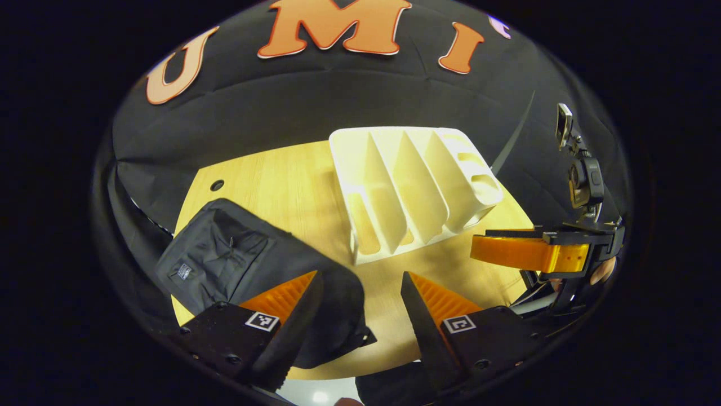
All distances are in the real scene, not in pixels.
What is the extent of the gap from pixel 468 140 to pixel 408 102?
0.880ft

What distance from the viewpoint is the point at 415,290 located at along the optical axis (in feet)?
0.37

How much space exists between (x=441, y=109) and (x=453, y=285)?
670 mm

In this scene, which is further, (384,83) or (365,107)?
(365,107)

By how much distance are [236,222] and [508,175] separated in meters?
1.33

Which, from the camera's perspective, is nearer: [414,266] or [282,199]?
[414,266]

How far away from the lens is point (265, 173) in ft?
1.67

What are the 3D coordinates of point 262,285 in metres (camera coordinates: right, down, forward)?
(-0.169, 0.156, 0.250)

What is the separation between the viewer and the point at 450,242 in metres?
0.41

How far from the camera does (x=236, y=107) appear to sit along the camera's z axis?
0.35 metres

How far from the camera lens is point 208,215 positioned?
287 millimetres

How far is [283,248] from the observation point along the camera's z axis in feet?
1.02

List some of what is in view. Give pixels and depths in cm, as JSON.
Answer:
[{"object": "wooden table", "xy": [292, 180], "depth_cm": 49.6}, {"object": "black schoolbag", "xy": [236, 264], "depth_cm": 24.7}, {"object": "white bookshelf", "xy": [411, 186], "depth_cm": 40.6}]

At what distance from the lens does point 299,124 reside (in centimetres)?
50.2

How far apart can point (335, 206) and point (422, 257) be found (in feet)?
0.84

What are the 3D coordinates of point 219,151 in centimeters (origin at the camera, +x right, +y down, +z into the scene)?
(-50.7, -22.1, 47.5)

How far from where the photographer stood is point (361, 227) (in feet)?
1.40

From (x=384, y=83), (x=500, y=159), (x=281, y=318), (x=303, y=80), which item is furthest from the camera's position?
(x=500, y=159)
